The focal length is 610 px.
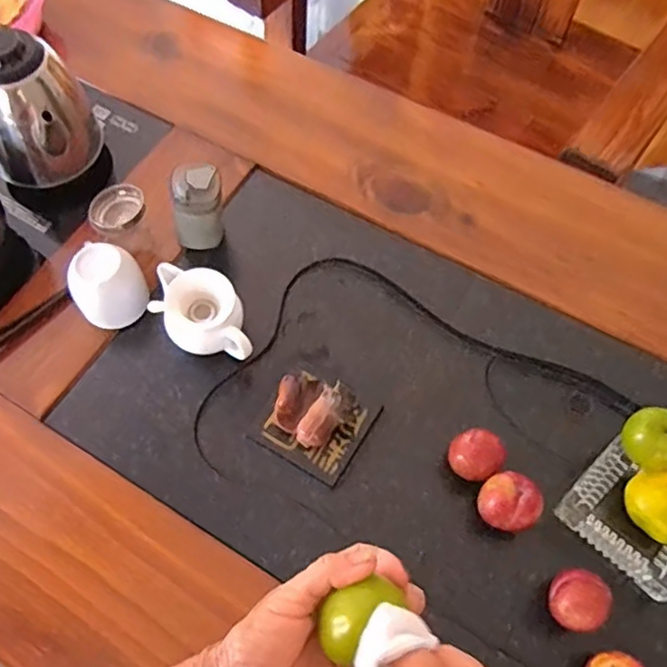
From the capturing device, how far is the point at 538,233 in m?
0.732

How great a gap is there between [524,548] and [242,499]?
0.269 m

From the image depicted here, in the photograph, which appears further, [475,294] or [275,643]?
[475,294]

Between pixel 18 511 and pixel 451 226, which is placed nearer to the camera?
pixel 18 511

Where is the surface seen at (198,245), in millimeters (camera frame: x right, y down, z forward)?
(-153, -96, 688)

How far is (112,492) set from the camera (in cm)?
55.9

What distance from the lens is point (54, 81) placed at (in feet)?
2.241

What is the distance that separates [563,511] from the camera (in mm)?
573

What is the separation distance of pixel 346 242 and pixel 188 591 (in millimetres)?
419

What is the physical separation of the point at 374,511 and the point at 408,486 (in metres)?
0.043

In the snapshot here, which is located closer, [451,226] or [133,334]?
[133,334]

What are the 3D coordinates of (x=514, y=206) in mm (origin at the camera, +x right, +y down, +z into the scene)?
(205, -141, 748)

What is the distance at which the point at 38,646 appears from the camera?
489 millimetres

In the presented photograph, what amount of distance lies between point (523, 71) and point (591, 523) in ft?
3.391

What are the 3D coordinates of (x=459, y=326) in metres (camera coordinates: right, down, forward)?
(0.133, -0.004, 0.679)

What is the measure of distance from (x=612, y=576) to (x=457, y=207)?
1.396 feet

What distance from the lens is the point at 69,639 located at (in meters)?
0.493

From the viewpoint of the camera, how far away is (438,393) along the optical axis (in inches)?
25.42

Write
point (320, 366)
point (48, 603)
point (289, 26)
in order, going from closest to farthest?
point (48, 603), point (320, 366), point (289, 26)

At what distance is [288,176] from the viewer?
2.511ft

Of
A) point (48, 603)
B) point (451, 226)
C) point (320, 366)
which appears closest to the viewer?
point (48, 603)

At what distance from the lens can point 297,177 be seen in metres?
0.765

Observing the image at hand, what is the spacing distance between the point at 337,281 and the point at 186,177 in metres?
0.197
